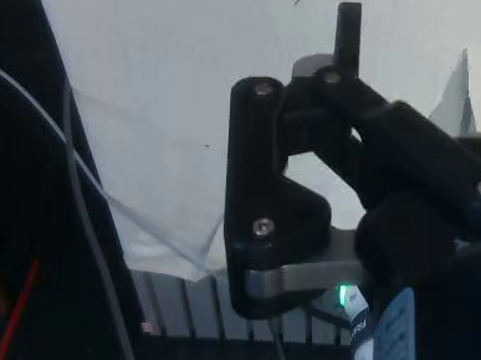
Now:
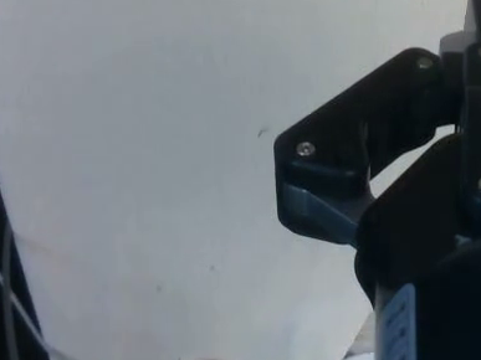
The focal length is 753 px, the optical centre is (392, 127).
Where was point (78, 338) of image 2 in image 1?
[135, 189]
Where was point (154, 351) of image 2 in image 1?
[203, 202]
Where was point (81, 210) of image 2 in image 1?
[133, 71]
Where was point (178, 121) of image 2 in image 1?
out of view
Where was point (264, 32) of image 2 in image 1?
out of view
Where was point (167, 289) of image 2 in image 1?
[213, 146]
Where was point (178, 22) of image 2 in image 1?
out of view
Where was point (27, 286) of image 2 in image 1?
[87, 140]
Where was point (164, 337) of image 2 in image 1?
[212, 189]
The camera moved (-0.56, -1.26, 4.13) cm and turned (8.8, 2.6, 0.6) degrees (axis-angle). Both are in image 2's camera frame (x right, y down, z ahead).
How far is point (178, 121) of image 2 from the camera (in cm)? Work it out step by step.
Same point in image 1: out of view, so can't triangulate
Estimated depth ≈ 60.3 cm
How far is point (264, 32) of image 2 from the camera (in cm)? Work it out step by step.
Same point in image 1: out of view, so can't triangulate
Estimated depth ≈ 55.6 cm
